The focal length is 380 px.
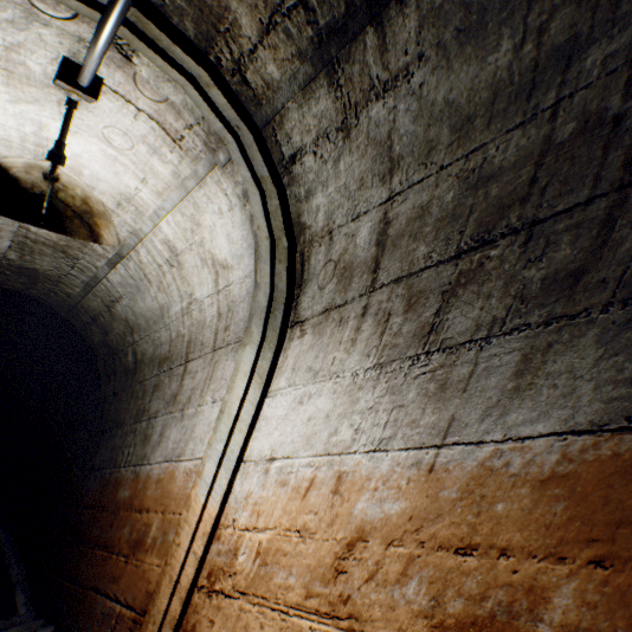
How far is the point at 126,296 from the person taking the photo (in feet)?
8.07

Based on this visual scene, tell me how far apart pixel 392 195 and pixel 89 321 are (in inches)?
98.8

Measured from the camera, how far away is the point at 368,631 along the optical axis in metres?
1.12

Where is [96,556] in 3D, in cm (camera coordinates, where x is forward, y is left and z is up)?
(270, 155, -171)

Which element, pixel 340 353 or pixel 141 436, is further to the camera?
pixel 141 436

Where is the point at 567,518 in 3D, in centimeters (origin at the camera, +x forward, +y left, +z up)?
(83, -58, -47)

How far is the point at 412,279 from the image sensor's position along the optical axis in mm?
1251

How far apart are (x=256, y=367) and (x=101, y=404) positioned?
7.11ft

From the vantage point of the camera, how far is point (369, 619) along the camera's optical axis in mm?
1124

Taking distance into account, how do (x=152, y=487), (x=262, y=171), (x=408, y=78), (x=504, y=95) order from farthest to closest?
(x=152, y=487)
(x=262, y=171)
(x=408, y=78)
(x=504, y=95)

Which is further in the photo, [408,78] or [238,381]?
[238,381]

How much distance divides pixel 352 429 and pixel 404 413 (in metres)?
0.22

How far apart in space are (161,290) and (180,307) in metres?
0.15

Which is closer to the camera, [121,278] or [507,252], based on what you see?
[507,252]

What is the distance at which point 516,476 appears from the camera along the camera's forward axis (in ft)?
3.02

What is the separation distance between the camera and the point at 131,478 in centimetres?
254

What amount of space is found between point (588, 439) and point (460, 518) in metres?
0.39

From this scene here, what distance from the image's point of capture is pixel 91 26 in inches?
44.7

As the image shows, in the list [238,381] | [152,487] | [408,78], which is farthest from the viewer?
[152,487]

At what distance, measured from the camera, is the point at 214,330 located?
206cm

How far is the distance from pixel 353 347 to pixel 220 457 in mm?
873

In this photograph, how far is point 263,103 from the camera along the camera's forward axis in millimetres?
1293

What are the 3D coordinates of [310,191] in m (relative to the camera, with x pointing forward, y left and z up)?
(1.43, 0.02, 0.46)
